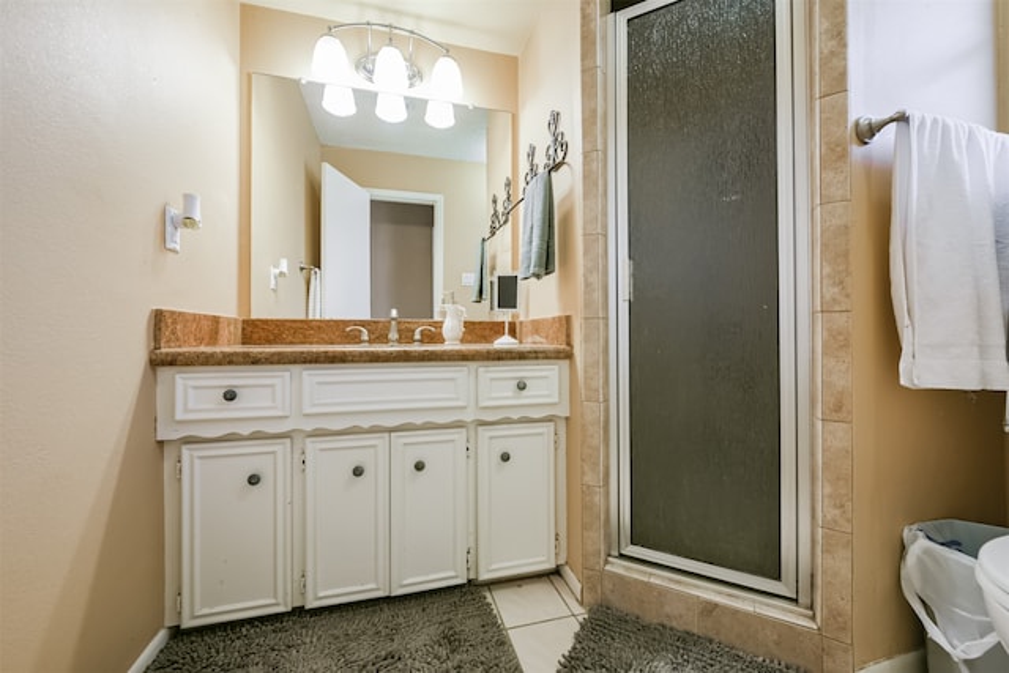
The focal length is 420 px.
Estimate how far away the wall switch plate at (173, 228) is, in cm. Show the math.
Opposite edges: (171, 205), (171, 252)
Real size ≈ 13.7 cm
Size in the image = 252 - 205 = 47 px
Distance from the camera = focal length · real size / size in the image = 420 · 13.7 / 47 = 122.4 cm
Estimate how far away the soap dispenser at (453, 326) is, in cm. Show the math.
Opposite edges: (454, 303), (452, 345)
Real size ≈ 18.2 cm
Size in the image = √((454 - 452)² + (345 - 303)²) = 42 px
Distance from the camera = focal length · real size / size in the image = 420 · 18.2 / 42 = 182.0 cm
